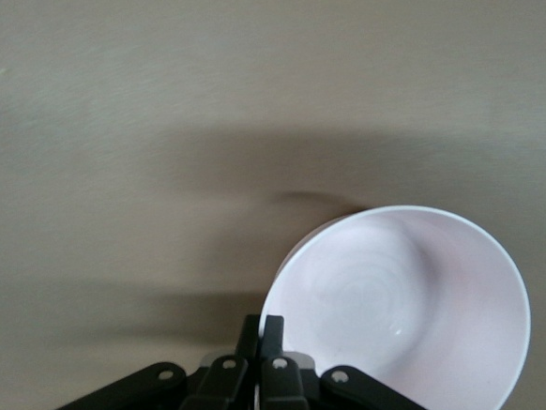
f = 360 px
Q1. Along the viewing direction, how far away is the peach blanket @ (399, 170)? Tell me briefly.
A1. I don't see any peach blanket in this image.

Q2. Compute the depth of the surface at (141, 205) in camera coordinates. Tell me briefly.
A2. Its depth is about 0.163 metres.

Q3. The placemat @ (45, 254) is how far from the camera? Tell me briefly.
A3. I can't tell, because I don't see any placemat.

